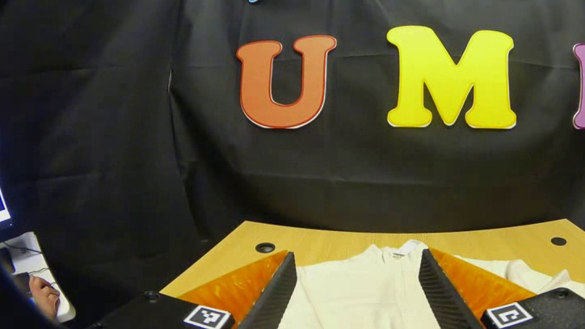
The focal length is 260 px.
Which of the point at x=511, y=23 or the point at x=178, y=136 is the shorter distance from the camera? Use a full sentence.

Of the point at x=511, y=23 and the point at x=178, y=136, the shallower in depth is the point at x=511, y=23.

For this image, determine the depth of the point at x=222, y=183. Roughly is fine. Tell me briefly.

The depth of the point at x=222, y=183 is 0.85 m.

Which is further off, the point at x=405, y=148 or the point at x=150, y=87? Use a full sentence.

Comparing the point at x=150, y=87 and the point at x=405, y=148, the more distant object is the point at x=150, y=87.

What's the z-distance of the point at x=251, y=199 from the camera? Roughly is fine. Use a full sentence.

The point at x=251, y=199 has a depth from the camera of 0.81 m.

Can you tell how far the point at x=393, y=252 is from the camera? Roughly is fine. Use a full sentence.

The camera is separated from the point at x=393, y=252 by 0.56 m.

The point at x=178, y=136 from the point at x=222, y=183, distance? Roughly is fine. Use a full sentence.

The distance from the point at x=178, y=136 to the point at x=222, y=183 is 0.24 m.

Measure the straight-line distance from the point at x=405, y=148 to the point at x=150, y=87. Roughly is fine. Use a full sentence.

The distance of the point at x=405, y=148 from the point at x=150, y=87 is about 0.80 m.

